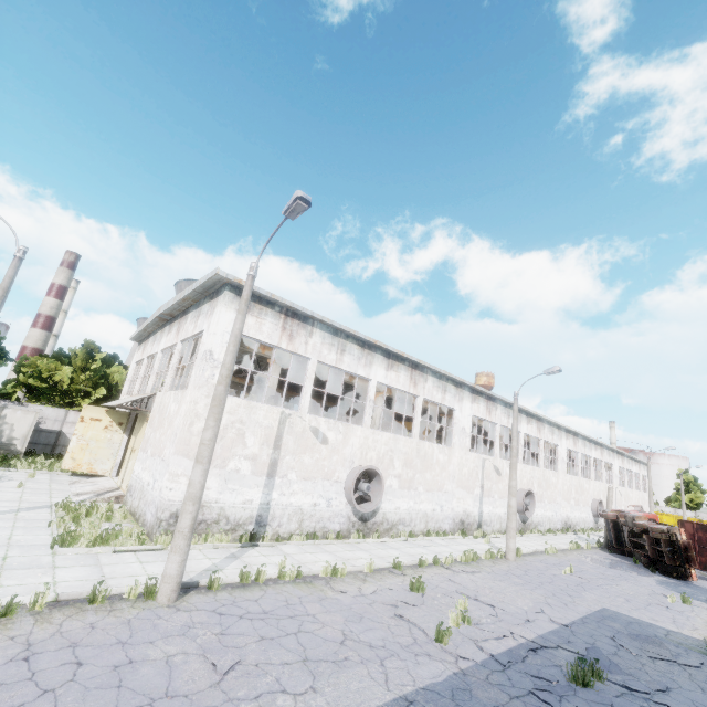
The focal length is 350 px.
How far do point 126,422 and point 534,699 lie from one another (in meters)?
23.3

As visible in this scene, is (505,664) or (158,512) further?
(158,512)

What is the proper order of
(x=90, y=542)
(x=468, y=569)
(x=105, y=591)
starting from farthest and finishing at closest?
(x=468, y=569), (x=90, y=542), (x=105, y=591)

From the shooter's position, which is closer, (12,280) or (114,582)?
(114,582)

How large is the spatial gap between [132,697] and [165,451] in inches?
389

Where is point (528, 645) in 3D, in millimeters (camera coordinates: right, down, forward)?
(4377, 7303, 8836)

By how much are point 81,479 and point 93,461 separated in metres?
1.27

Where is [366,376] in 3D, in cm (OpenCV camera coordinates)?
(69, 123, 1917)

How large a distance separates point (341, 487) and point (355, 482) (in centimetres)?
82

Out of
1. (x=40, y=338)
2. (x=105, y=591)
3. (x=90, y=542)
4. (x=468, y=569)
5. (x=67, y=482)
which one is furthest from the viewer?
(x=40, y=338)

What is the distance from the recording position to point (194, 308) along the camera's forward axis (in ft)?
57.4

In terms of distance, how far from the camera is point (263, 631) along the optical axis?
7680 mm

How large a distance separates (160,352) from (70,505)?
9171mm

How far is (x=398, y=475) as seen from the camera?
1995 cm

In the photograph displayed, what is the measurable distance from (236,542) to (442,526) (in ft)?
44.3

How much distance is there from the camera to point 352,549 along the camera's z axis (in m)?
15.4

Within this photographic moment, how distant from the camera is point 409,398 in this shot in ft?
84.2

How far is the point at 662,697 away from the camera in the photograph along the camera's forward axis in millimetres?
7660

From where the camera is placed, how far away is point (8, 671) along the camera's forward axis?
5.39 m

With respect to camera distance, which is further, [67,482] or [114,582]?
[67,482]

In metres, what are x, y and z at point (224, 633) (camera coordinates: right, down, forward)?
(-2.68, 5.82, 7.35)

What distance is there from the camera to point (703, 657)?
10102 mm

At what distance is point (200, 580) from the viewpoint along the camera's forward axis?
9375mm
